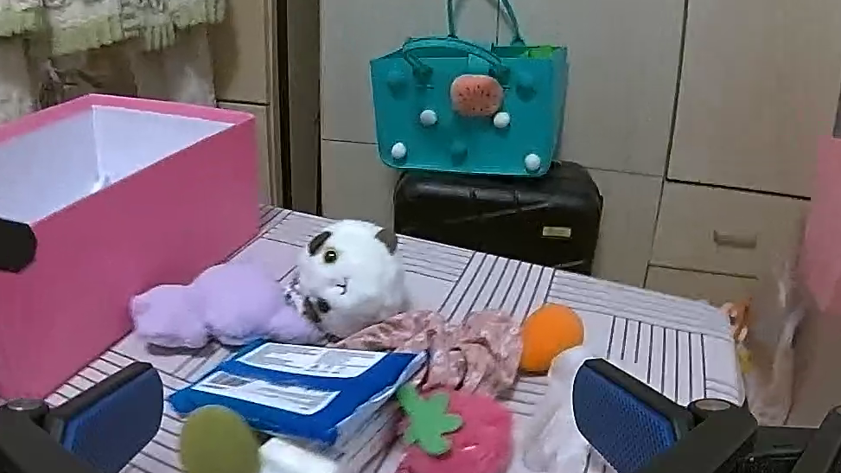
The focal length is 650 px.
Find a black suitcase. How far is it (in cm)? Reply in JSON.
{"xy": [497, 212], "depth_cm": 103.3}
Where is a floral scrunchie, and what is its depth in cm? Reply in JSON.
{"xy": [454, 337], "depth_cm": 37.3}
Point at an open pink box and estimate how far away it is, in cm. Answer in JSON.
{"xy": [73, 246], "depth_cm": 36.2}
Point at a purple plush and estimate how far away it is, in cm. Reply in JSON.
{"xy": [216, 303], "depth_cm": 40.7}
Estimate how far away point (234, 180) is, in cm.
51.9
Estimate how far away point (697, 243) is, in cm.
117.2
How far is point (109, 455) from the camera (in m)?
0.10
